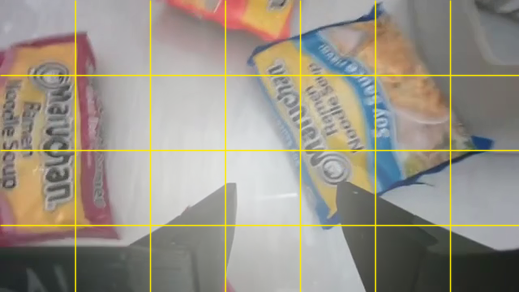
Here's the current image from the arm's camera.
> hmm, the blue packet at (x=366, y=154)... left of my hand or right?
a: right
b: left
a
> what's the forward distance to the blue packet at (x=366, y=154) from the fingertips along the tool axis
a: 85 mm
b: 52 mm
b
